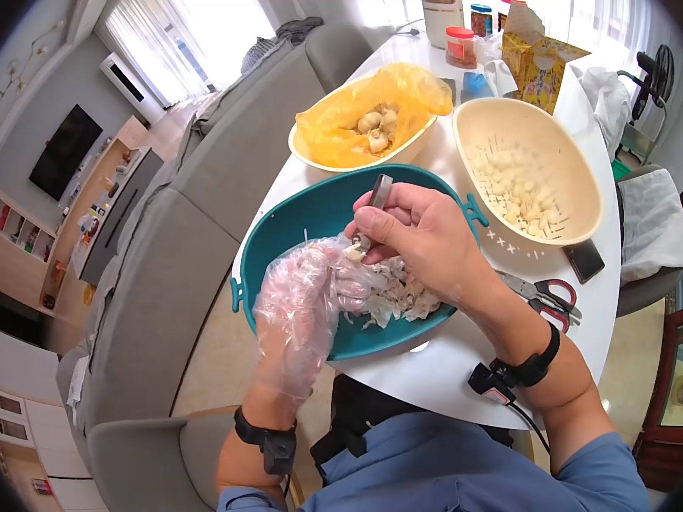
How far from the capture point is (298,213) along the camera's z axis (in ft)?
1.241

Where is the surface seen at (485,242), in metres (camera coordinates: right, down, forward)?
(0.236, -0.022, 0.388)

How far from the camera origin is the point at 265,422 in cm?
23.4

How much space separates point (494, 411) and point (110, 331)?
128.5 centimetres

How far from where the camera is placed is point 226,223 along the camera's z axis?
1162 millimetres

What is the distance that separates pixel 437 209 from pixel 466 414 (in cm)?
29.9

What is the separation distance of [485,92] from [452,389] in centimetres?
59.9

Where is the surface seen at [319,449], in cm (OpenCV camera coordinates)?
(-4.8, 42.4, 46.3)

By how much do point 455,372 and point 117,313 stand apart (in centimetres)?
117.8

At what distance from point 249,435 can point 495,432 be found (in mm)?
466

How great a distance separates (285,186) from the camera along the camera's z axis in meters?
0.555

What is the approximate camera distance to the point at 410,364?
1.169 feet

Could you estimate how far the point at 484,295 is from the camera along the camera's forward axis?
19.3cm

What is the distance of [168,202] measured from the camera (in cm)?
94.2

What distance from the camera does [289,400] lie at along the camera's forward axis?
0.234 metres

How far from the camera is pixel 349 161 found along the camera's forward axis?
0.413 metres

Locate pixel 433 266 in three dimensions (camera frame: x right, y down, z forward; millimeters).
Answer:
(71, 8, 197)

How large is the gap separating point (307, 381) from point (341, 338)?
0.140 meters
